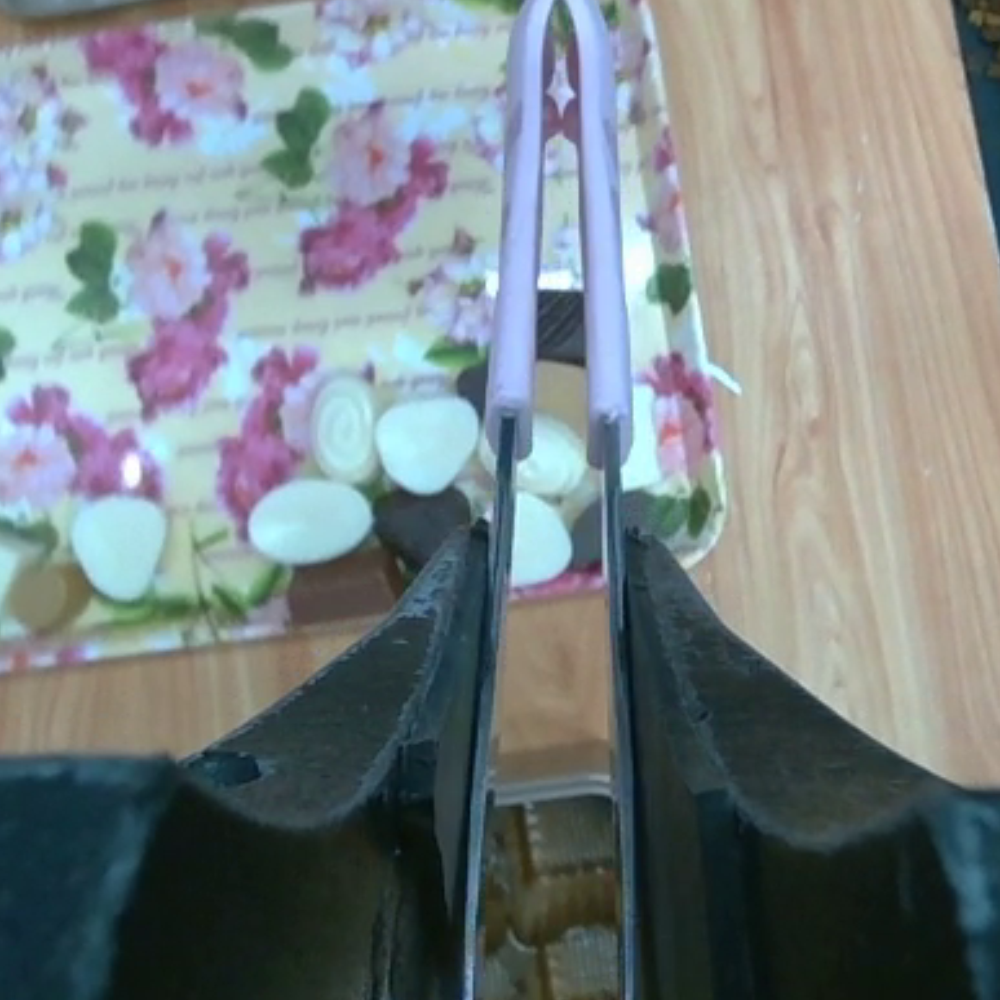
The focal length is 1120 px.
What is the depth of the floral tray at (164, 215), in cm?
39.1
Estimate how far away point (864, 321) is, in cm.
39.1
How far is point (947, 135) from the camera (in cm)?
39.6
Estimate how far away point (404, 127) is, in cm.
39.8
